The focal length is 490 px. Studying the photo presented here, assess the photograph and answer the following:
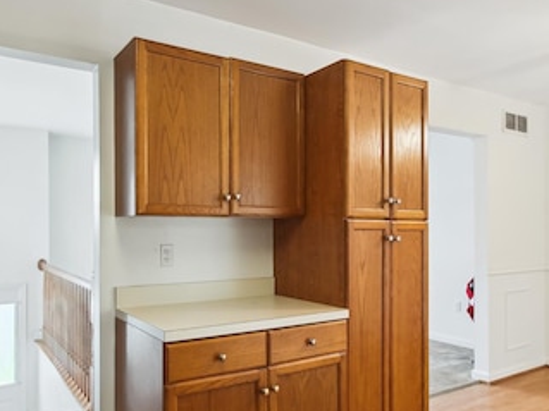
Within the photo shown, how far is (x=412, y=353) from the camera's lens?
2.70 metres

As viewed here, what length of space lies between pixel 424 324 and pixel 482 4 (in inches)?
70.0

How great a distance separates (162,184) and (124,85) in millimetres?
509

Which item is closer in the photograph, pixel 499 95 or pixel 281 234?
pixel 281 234

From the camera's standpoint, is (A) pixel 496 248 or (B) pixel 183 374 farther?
(A) pixel 496 248

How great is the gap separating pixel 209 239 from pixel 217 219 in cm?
12

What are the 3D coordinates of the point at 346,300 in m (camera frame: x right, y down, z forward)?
(0.36, 0.47, 2.41)

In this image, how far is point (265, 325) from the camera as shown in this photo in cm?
212

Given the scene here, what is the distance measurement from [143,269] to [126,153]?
610mm

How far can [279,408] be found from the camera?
2.16m

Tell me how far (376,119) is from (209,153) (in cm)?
90

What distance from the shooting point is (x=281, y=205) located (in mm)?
2574

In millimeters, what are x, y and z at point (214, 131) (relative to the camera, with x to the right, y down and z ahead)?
(-286, -350, 2342)

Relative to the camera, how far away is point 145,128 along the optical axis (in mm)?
2163

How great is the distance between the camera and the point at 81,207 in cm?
687

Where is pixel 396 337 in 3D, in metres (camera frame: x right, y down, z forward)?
(0.65, 0.71, 2.62)

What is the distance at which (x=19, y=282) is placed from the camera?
19.7 ft

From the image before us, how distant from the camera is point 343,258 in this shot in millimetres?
2435

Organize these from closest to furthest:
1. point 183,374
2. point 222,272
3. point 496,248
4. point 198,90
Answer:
point 183,374
point 198,90
point 222,272
point 496,248

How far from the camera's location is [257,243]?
2.87m

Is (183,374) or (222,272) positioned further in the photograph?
(222,272)

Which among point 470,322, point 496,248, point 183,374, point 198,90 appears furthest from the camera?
point 470,322

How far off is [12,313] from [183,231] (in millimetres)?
4475
